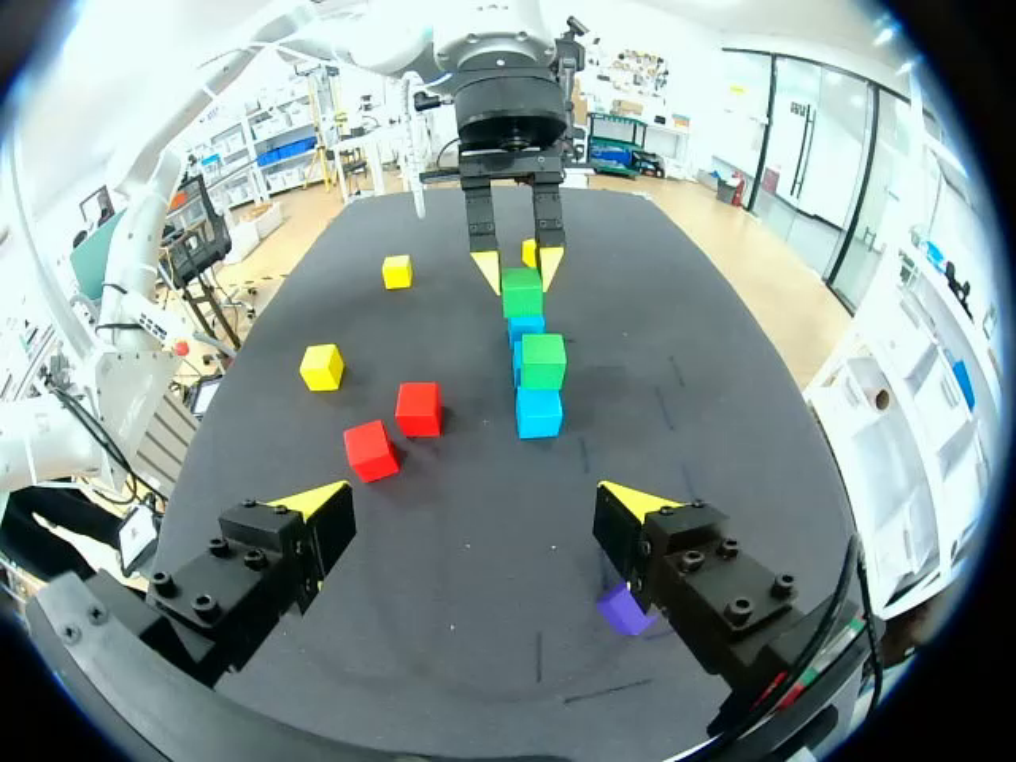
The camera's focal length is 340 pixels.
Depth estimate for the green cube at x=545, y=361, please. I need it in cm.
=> 22.8
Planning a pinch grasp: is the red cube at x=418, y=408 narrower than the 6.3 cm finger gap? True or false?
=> True
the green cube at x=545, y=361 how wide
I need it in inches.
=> 1.2
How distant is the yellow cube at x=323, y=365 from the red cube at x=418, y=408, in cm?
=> 10.3
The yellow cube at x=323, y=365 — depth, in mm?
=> 271
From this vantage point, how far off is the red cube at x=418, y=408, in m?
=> 0.240
